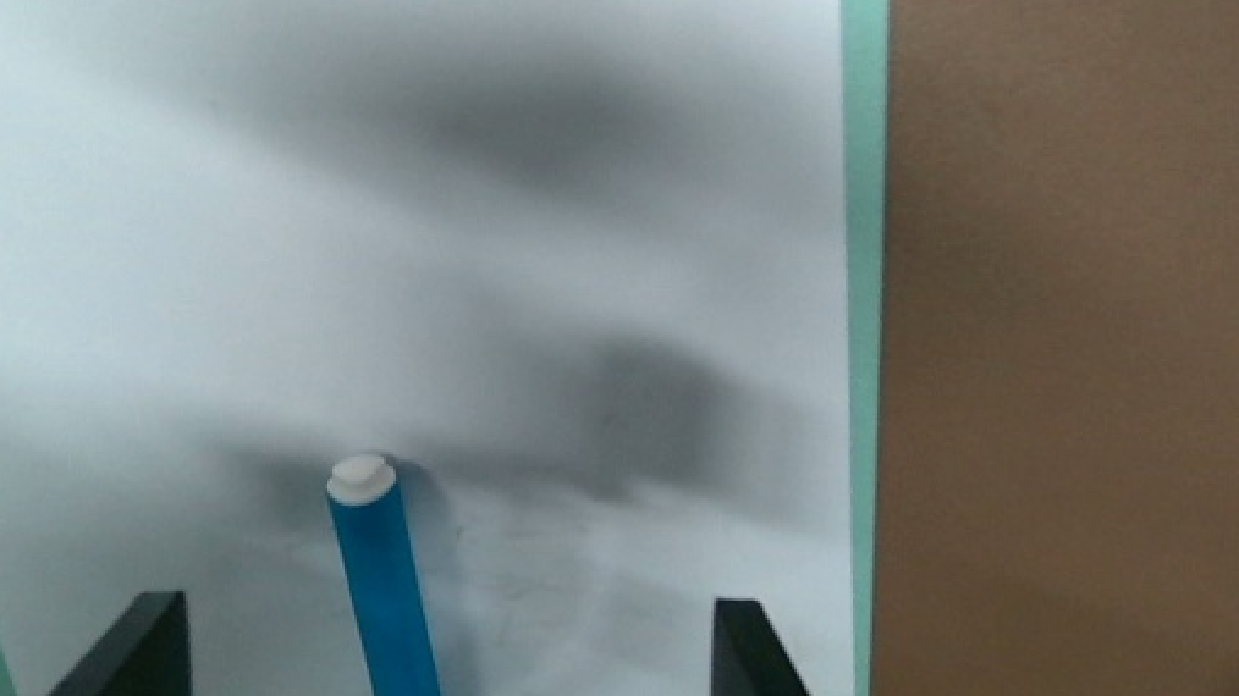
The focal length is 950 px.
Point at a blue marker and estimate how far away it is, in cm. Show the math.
Position in the image: (387, 648)
Edges: (366, 669), (433, 656)
Size in the image = sqrt((433 - 366)^2 + (669 - 656)^2) = 68 px
Actual size: about 1.6 cm
Depth = focal length * actual size / size in the image = 950 * 1.6 / 68 = 22.4 cm
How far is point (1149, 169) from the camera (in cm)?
18.9
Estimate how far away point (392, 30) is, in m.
0.185
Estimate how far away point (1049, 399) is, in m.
0.206
